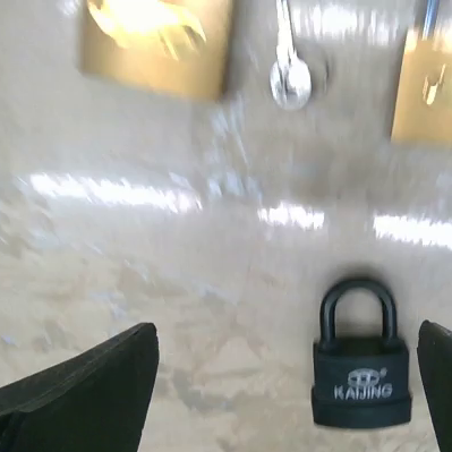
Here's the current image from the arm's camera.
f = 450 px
Depth of the silver key at x=289, y=70 from the viewer, in inches? Number only.
8.0
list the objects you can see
A black padlock, two brass-coloured padlocks partly out of frame, a silver key, and the gripper's dark fingers.
The black padlock at x=361, y=368: how long, in inches? Number only.
3.4
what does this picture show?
A view from a gripper camera of a few padlocks and a key spread out on a shiny surface, with the gripper's dark fingers at the lower edges.
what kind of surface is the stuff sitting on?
a glossy, marble-look beige and grey surface
What width must the gripper clear to close on the black padlock at x=361, y=368, in inches? Number only.
2.0
